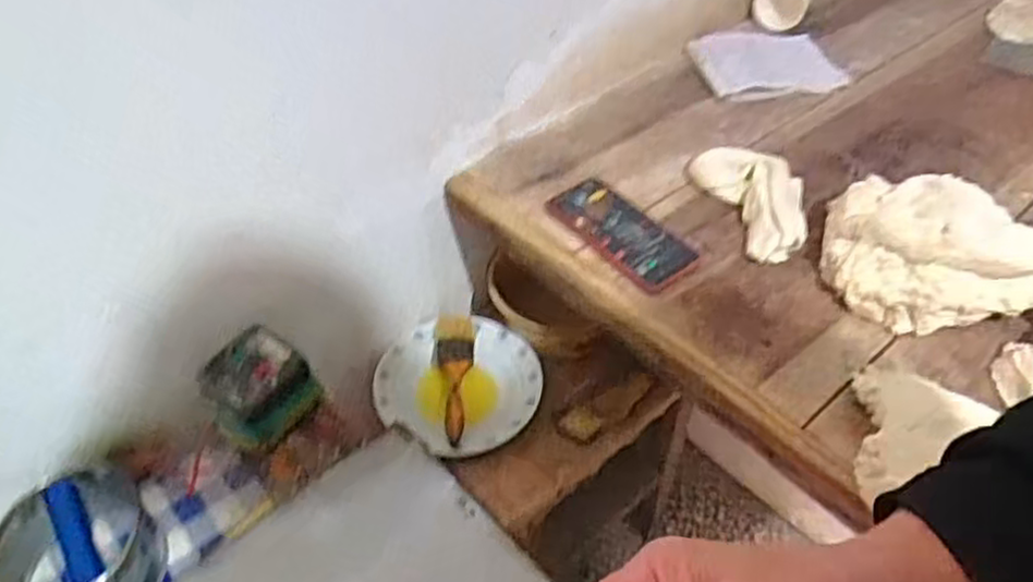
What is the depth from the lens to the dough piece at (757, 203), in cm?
86.1
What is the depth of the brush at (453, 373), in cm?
98.0
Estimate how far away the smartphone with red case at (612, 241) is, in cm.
83.7
